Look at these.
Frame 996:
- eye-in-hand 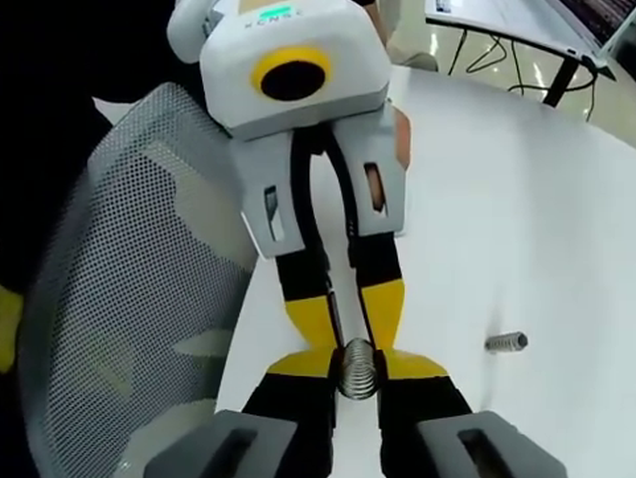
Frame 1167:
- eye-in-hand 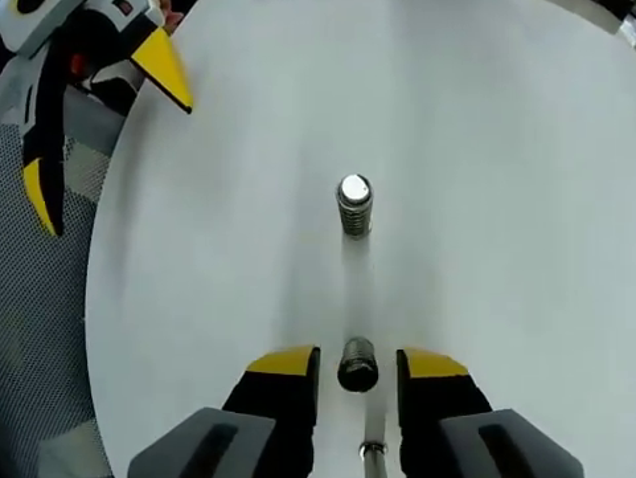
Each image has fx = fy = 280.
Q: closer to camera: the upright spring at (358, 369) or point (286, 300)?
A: Comparing how far the upright spring at (358, 369) and point (286, 300) are from the camera, the nearer is the upright spring at (358, 369).
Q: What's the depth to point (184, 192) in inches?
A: Point (184, 192) has a depth from the camera of 7.5 inches.
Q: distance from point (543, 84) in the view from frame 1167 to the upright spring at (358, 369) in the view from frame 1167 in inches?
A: In the real scene, point (543, 84) in the view from frame 1167 and the upright spring at (358, 369) in the view from frame 1167 are separated by 11.5 inches, point to point.
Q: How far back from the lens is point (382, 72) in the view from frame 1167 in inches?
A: The estimated depth of point (382, 72) in the view from frame 1167 from the camera is 7.5 inches.
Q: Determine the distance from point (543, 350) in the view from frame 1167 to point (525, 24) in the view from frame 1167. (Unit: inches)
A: Between point (543, 350) in the view from frame 1167 and point (525, 24) in the view from frame 1167, the distance is 14.3 inches.
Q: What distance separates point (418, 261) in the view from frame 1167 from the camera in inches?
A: Seen from the camera, point (418, 261) in the view from frame 1167 lies at a depth of 6.2 inches.
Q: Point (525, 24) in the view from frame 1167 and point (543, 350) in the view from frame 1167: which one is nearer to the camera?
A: Checking point (525, 24) in the view from frame 1167 against point (543, 350) in the view from frame 1167, the one with less depth is point (543, 350) in the view from frame 1167.
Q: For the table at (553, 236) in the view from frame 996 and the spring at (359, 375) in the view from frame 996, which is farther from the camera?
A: Between the spring at (359, 375) in the view from frame 996 and the table at (553, 236) in the view from frame 996, the one that lies farther from the camera is the table.
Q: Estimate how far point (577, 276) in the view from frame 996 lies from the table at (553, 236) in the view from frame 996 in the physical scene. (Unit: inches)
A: As the crow flies, the table at (553, 236) in the view from frame 996 to point (577, 276) in the view from frame 996 is 2.3 inches.
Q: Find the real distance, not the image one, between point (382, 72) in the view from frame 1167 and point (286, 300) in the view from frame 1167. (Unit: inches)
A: In the real scene, point (382, 72) in the view from frame 1167 and point (286, 300) in the view from frame 1167 are separated by 7.3 inches, point to point.
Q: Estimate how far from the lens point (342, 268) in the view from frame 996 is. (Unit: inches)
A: Point (342, 268) in the view from frame 996 sits 10.4 inches from the camera.
